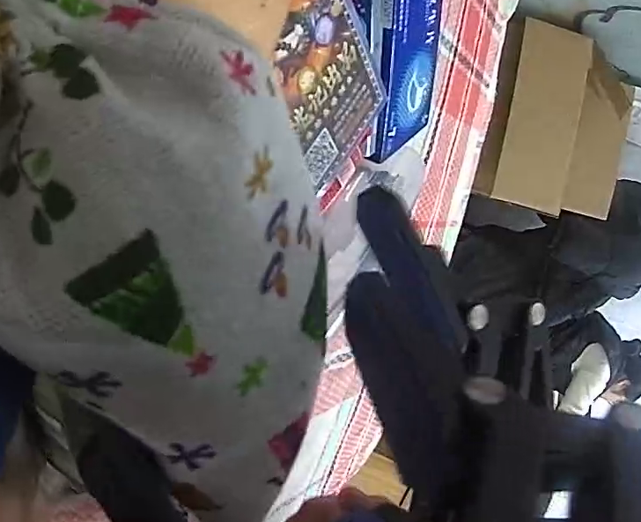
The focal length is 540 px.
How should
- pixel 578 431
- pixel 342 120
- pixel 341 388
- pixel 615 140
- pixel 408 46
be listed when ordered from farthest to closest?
pixel 615 140, pixel 341 388, pixel 408 46, pixel 342 120, pixel 578 431

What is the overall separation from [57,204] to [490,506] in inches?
2.80

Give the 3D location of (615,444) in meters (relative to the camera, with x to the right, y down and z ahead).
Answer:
(0.054, 0.035, 0.084)

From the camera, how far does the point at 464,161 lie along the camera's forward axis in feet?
1.453

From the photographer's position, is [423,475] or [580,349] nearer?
[423,475]

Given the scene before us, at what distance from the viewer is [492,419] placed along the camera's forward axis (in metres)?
0.084

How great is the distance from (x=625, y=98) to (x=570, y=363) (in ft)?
2.877

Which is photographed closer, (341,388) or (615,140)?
(341,388)

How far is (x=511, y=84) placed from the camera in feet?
3.134

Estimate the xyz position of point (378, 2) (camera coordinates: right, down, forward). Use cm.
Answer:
(2.6, -9.8, 19.3)

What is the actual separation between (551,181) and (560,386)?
1.016 m

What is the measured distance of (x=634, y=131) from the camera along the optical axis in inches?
70.62

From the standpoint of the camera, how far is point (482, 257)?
1.621m

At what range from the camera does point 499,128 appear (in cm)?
97.5

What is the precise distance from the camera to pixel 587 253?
135.7cm

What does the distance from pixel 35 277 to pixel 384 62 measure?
7.42 inches

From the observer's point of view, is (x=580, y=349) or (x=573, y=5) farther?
(x=580, y=349)

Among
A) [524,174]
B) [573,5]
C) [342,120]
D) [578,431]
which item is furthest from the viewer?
[524,174]

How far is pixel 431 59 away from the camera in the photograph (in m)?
0.255

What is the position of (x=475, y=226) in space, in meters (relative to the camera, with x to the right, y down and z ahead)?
(0.514, -0.096, 1.745)

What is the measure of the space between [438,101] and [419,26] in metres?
0.119

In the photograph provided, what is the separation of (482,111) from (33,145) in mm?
448

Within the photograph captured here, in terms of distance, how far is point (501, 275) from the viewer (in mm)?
1568
